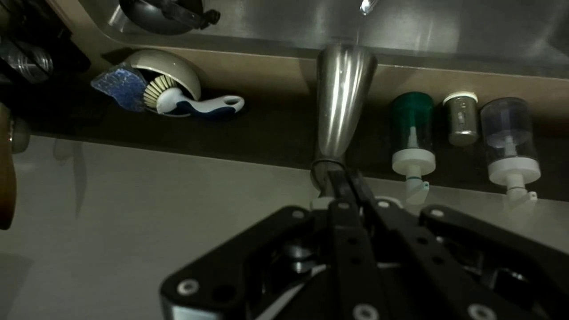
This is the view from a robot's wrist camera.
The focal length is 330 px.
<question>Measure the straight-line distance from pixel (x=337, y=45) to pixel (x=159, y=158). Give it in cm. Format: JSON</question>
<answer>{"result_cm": 44.5}</answer>
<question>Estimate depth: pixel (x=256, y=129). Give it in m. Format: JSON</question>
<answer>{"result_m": 0.594}</answer>
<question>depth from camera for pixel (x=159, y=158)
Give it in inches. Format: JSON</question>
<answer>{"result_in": 23.6}</answer>
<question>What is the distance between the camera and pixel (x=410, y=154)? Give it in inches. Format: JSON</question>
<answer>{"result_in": 18.0}</answer>
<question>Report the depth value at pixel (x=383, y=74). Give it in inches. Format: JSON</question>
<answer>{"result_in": 19.1}</answer>
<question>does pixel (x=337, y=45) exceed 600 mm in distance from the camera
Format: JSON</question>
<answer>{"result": false}</answer>
